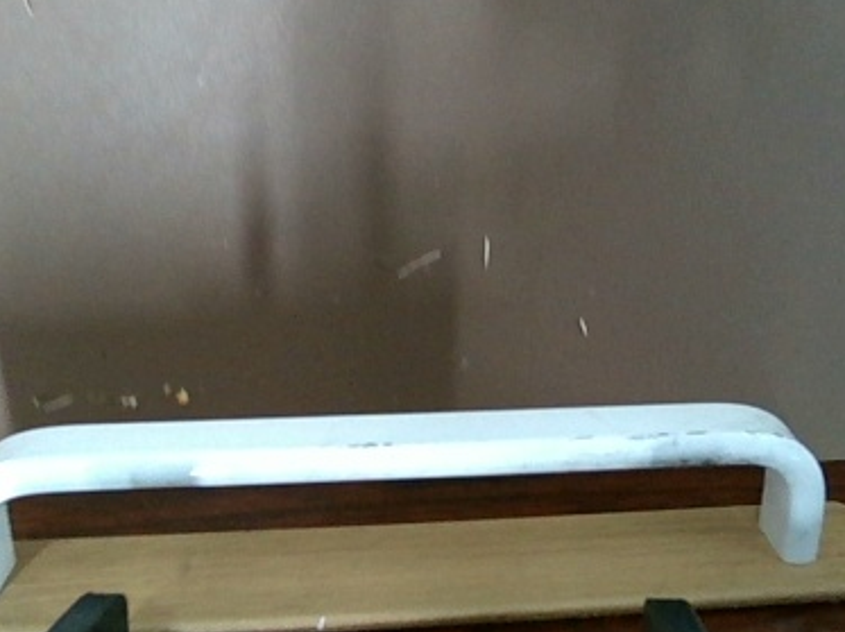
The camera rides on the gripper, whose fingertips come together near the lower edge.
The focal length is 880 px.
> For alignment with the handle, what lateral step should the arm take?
Roughly 5.4 centimeters to the right.
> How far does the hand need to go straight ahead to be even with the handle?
0.8 centimeters forward.
